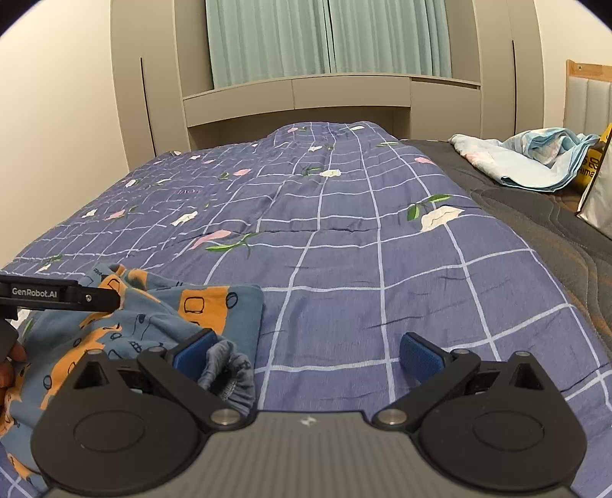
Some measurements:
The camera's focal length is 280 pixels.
Seen from the camera, which is farther off, the dark mattress @ (536, 230) or the pants @ (153, 314)?
Answer:
dark mattress
nearer the camera? the spot at (351, 36) or the crumpled light-blue cloth @ (528, 157)
Answer:
crumpled light-blue cloth @ (528, 157)
Can you see whether the spot at (417, 88) or the spot at (454, 387) is farther from the camera?
Answer:
spot at (417, 88)
How much more depth does the spot at (303, 50) have than the spot at (495, 59)? Answer in mm. Leave out the unit.
Answer:
501
Which one is closer to the lens, the spot at (479, 347) or the spot at (316, 78), in this image?
Answer:
spot at (479, 347)
